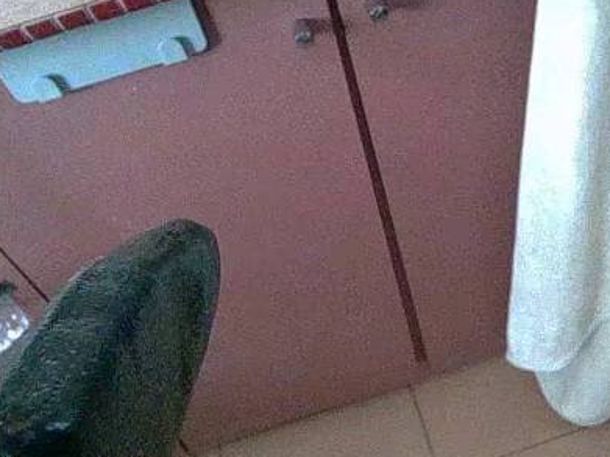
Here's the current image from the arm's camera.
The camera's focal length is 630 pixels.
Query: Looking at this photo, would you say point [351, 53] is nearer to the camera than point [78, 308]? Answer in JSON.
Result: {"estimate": false}
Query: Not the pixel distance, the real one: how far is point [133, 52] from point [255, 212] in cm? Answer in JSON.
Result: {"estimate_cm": 19.7}
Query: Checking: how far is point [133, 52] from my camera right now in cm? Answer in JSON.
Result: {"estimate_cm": 46.2}
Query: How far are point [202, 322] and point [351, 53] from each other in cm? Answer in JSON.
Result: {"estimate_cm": 43.4}
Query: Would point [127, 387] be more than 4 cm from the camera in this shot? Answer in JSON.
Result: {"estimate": true}
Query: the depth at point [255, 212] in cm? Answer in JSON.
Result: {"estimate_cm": 60.5}
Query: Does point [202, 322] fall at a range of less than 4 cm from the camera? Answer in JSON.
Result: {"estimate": false}
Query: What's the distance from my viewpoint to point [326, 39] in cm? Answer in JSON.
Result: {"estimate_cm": 48.4}
